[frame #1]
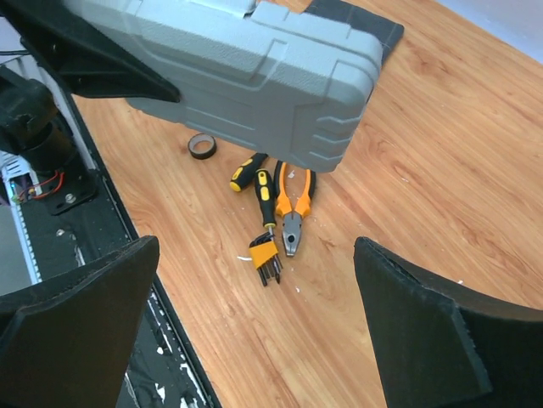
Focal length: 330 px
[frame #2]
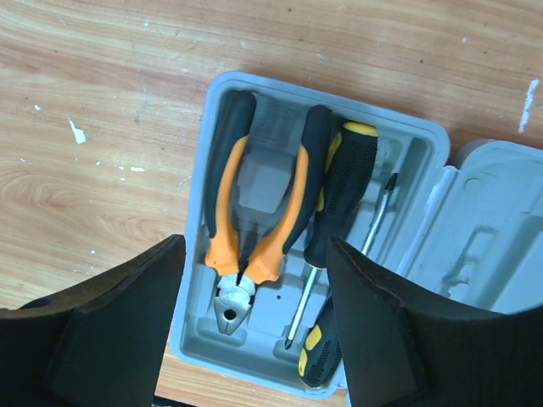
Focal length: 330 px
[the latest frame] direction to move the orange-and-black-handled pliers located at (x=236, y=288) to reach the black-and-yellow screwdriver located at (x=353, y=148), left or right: right
